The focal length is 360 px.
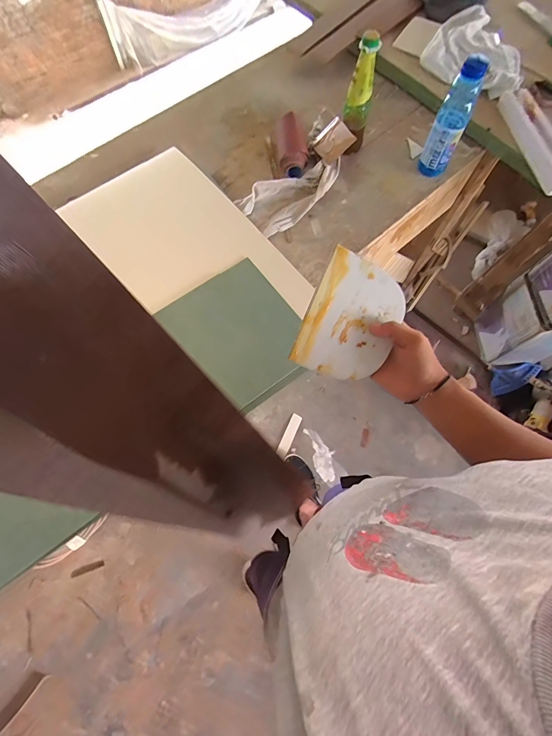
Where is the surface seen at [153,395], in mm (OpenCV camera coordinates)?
(-156, 35, 457)

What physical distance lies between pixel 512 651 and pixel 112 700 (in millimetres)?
1482

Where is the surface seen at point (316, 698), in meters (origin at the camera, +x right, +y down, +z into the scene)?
(0.024, 0.192, 0.208)

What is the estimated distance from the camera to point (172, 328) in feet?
2.126

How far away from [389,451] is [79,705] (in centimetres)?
134.2

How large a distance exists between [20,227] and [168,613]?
131.9 cm

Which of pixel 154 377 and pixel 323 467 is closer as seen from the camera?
pixel 154 377

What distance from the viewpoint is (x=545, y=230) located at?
3.692 feet

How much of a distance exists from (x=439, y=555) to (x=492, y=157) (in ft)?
3.215

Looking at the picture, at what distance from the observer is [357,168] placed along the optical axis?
0.826 metres

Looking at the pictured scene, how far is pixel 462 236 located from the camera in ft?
5.902

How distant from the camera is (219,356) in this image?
0.666 metres

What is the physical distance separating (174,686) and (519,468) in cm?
138.3

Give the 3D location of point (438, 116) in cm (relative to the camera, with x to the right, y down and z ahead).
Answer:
(32.7, -50.7, 72.2)

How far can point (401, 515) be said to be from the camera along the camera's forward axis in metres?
0.323

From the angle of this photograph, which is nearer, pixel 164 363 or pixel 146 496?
pixel 164 363

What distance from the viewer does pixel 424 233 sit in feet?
3.748

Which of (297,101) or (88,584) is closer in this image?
(297,101)

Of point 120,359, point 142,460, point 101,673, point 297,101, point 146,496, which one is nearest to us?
point 120,359

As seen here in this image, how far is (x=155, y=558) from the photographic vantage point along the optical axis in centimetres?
128.8

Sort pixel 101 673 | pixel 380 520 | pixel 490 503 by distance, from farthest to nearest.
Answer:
pixel 101 673 > pixel 380 520 > pixel 490 503

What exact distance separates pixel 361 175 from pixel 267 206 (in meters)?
0.242

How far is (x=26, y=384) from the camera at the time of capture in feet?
1.097
